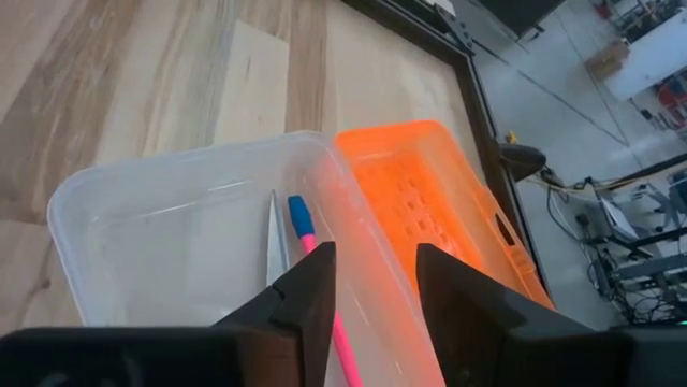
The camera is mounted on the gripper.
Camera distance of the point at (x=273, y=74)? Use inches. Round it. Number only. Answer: 10
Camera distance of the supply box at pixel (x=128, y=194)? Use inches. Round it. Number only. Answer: 6
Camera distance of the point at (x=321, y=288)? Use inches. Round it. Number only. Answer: 3
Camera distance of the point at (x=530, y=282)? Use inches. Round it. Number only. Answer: 11
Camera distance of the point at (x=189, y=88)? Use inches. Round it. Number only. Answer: 8
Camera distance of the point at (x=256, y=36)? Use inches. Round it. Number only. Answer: 11
